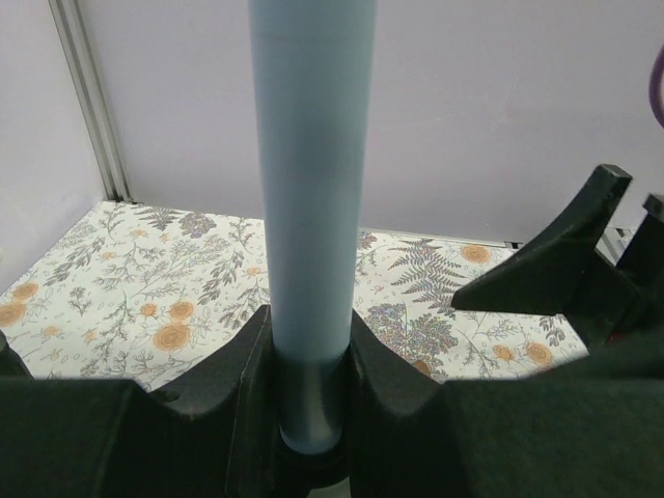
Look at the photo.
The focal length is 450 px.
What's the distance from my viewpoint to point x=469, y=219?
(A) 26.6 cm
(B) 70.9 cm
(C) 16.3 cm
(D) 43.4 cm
B
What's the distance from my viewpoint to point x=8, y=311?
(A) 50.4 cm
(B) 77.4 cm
A
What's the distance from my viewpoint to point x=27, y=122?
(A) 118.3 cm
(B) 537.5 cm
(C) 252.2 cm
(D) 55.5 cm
D
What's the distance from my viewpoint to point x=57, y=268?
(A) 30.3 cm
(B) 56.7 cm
B
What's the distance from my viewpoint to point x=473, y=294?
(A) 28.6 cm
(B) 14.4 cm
A
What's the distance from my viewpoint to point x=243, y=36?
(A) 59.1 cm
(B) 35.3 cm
A
